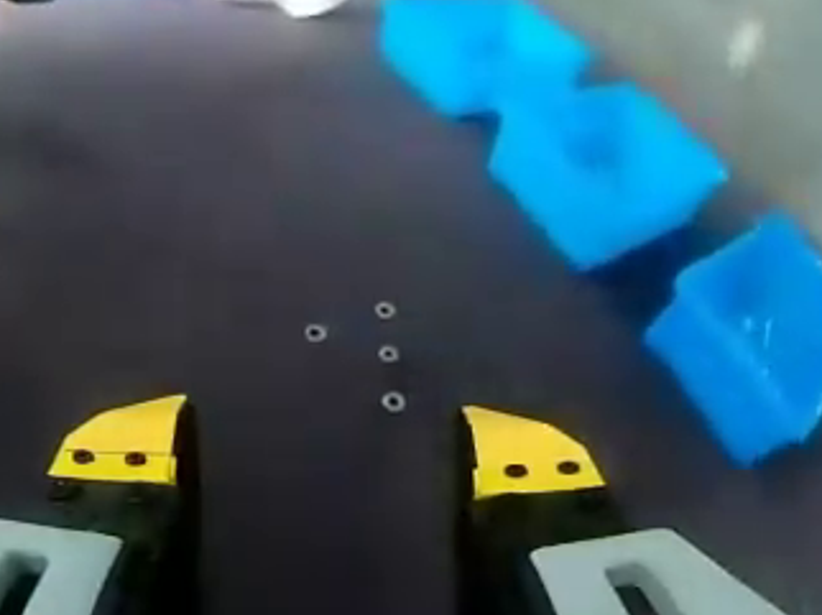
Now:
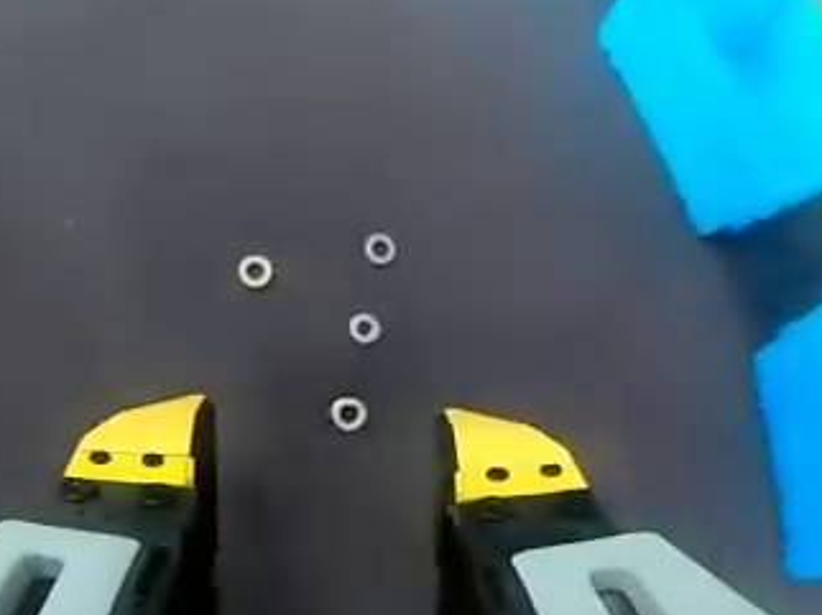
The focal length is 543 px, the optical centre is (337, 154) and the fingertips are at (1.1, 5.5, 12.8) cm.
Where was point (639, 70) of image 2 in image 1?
[520, 181]
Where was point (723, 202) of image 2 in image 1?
[592, 246]
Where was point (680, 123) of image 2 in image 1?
[552, 206]
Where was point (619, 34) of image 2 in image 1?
[502, 161]
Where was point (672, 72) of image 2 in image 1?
[540, 176]
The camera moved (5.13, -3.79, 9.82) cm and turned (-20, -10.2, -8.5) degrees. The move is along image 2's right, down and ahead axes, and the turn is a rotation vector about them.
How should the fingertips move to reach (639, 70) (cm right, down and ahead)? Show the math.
Match in image 1: (520, 181)
Lens distortion: too large to triangulate
Estimated depth: about 20.7 cm
Right of the camera: about 13.1 cm
Down from the camera: about -3.7 cm
From the fingertips = (right, down, depth) - fingertips = (13.1, -3.7, 20.7) - (1.1, 5.5, 12.8) = (12.0, -9.2, 7.9) cm
Is that point where the fingertips would close? no
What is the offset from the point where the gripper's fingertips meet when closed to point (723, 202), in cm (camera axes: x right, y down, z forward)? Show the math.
Match in image 1: (592, 246)
Lens distortion: too large to triangulate
Estimated depth: about 16.9 cm
Right of the camera: about 14.8 cm
Down from the camera: about 1.9 cm
From the fingertips = (right, down, depth) - fingertips = (14.8, 1.9, 16.9) - (1.1, 5.5, 12.8) = (13.7, -3.6, 4.1) cm
Is that point where the fingertips would close? no
